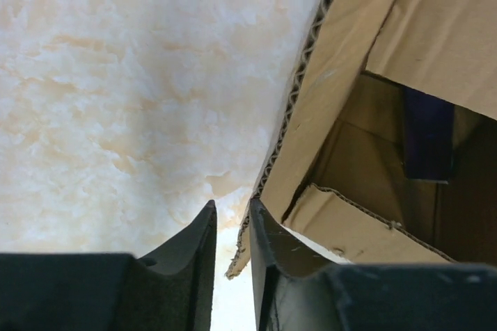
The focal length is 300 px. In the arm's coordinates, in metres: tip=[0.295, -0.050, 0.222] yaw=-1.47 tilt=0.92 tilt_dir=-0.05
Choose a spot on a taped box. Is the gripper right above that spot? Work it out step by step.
Taped box: pixel (439, 48)
Going straight down, the gripper lands at: (198, 189)
Offset right in the image ≈ 0.093 m
Offset up in the image ≈ 0.076 m
Image right, in the arm's axes = (cos(yaw), sin(yaw)) = (cos(-1.47), sin(-1.47)) = (0.101, -0.995)
Image up, in the arm's axes = (-sin(yaw), cos(yaw)) = (0.995, 0.101)
Move = offset right × image right + offset up × image up = 0.093 × (0.101, -0.995) + 0.076 × (0.995, 0.101) = (0.085, -0.085) m
Target = tip + move = (0.295, -0.050) + (0.085, -0.085) = (0.380, -0.135) m
Distance to move = √(0.085² + (-0.085)²) = 0.120 m
Lined up (within 0.02 m)? 0.120 ≥ 0.02, so no
